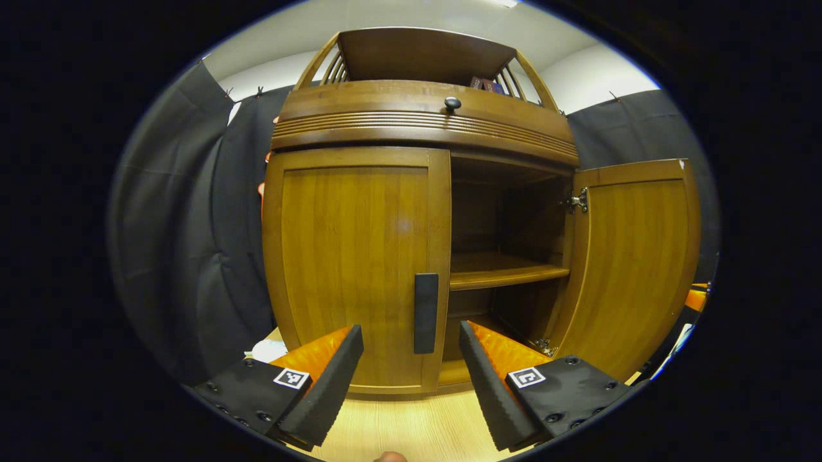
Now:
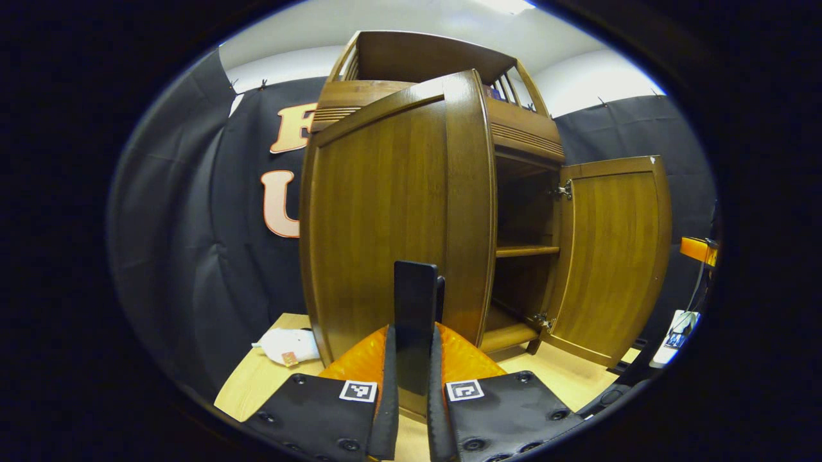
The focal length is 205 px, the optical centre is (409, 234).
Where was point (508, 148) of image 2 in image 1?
[507, 151]
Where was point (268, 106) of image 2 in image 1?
[264, 114]
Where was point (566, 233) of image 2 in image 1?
[579, 253]
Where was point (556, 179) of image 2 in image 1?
[569, 187]
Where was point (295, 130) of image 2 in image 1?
hidden
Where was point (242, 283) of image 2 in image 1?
[244, 291]
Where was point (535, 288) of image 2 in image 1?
[540, 311]
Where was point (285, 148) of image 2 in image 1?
hidden
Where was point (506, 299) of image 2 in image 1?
[510, 318]
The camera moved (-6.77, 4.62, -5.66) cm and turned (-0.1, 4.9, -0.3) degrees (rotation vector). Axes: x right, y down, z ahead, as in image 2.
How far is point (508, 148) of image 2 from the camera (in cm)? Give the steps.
Match in image 1: (507, 151)
Lens distortion: too large to triangulate
Estimated depth ≈ 34.9 cm
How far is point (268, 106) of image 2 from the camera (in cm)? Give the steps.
Match in image 1: (264, 114)
Lens distortion: too large to triangulate
Estimated depth ≈ 67.8 cm
